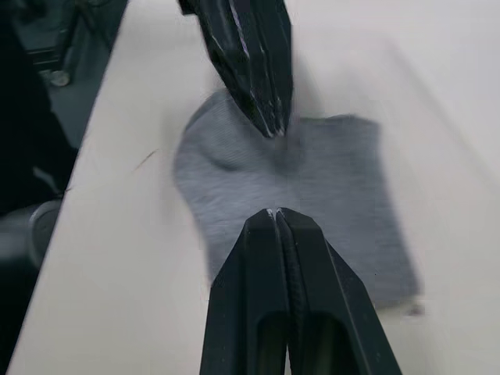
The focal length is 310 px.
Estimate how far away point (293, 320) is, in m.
0.06
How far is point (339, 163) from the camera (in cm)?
15.4
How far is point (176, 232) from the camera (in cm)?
14.6
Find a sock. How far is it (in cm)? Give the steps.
Location: (320, 172)
Endpoints: (175, 178), (394, 214)
Span in pixels = √((394 − 175)² + (214 − 178)²) = 222 px
Real span ≈ 11.0 cm
Depth = focal length × real span ÷ span in pixels = 310 × 11.0 ÷ 222 = 15.4 cm
